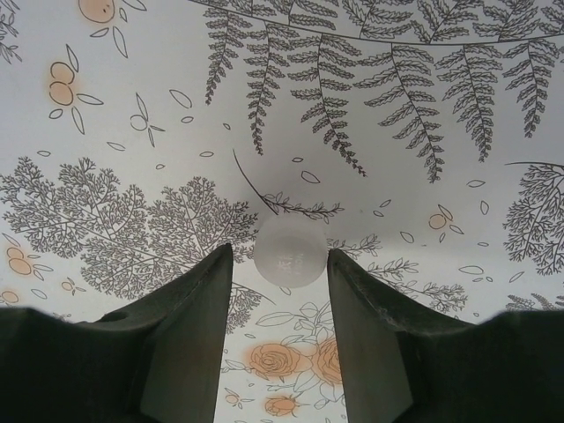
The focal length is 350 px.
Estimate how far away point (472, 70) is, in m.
0.123
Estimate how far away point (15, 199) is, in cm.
15.8
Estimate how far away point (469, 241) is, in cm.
15.3
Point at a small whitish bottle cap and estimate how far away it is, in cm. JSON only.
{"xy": [289, 256], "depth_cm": 14.3}
